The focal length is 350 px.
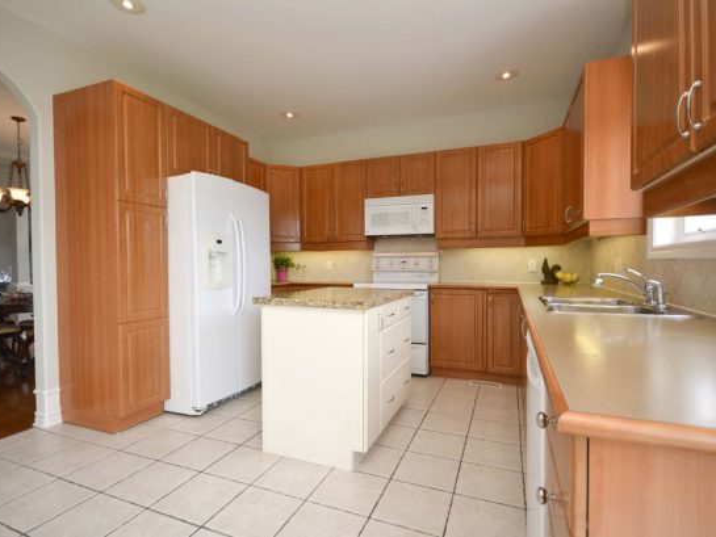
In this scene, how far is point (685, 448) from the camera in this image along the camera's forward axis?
1.53ft

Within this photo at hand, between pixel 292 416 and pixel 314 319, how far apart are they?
61 cm

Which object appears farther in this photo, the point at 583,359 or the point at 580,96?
the point at 580,96

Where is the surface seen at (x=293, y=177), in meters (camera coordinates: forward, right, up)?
(4.38, -0.81, 1.15)

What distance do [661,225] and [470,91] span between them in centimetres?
218

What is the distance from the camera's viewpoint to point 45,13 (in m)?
2.33

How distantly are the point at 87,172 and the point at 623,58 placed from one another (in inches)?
132

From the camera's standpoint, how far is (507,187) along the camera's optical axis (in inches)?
138

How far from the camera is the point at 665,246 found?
1867 mm

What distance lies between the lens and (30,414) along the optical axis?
2.68 metres

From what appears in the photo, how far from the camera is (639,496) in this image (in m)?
0.51

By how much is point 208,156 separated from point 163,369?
1.79 m

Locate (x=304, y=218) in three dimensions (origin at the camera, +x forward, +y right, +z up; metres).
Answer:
(4.40, -0.68, 0.63)

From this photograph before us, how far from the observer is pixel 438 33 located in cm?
254

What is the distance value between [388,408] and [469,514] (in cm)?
77

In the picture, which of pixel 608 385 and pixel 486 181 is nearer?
pixel 608 385

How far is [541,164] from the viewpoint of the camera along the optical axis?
3266 millimetres

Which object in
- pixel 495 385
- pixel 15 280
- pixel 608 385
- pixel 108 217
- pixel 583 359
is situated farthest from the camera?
pixel 15 280

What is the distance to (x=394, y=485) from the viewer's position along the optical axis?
1.78m

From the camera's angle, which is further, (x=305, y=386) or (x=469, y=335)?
(x=469, y=335)

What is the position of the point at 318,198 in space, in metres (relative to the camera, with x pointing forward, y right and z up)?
(4.31, -0.49, 0.87)

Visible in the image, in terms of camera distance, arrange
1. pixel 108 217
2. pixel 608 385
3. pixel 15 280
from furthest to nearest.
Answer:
pixel 15 280
pixel 108 217
pixel 608 385

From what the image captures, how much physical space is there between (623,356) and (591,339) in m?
0.20
